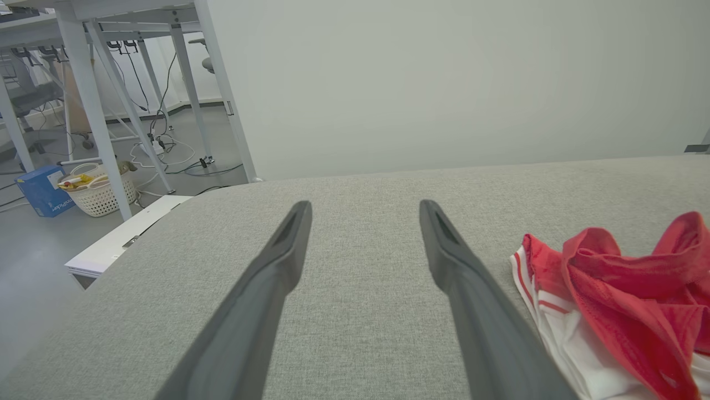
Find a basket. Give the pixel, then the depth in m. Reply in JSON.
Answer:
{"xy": [100, 191], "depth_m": 1.105}

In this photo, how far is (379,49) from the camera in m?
0.581

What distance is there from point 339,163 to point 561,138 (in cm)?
56.1

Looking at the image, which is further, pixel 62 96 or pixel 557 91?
pixel 62 96

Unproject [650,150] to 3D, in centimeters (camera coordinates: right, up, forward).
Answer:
(75.8, 10.2, 66.0)

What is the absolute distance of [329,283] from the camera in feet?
0.871

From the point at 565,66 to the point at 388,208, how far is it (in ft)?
1.801

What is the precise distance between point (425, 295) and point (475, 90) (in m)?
0.535

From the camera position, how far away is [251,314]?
0.063 m

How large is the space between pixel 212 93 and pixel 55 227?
1.793 metres

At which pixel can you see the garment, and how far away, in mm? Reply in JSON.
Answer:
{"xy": [615, 311], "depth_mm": 162}

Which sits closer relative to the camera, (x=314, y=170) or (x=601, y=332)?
(x=601, y=332)

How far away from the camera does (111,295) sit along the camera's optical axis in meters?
0.287

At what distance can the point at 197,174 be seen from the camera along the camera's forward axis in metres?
1.471

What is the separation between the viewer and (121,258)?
0.360 meters

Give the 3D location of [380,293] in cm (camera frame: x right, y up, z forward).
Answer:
(2.3, -9.5, 25.0)

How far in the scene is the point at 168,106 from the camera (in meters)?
2.576

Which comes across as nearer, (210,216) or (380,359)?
(380,359)

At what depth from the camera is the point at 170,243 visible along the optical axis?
359mm
